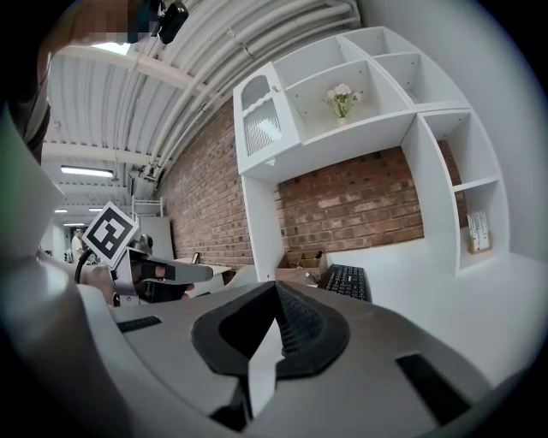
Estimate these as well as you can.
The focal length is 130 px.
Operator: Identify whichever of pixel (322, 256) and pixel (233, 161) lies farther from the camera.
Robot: pixel (233, 161)
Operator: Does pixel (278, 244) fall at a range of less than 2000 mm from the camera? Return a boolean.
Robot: True
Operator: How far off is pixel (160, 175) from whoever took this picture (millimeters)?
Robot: 2422
